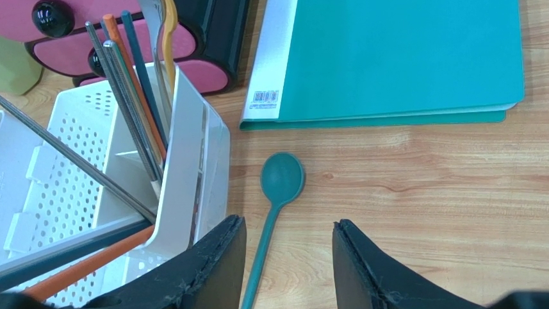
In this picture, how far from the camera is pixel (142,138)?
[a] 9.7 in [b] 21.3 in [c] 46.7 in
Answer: a
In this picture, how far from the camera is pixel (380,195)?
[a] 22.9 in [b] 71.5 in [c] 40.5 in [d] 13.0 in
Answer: d
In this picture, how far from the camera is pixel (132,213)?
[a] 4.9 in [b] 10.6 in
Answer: b
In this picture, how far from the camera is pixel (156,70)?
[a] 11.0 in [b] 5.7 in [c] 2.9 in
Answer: a
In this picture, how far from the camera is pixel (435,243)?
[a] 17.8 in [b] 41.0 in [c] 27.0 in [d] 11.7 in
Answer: d
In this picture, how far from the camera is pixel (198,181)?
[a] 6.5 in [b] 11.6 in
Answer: b
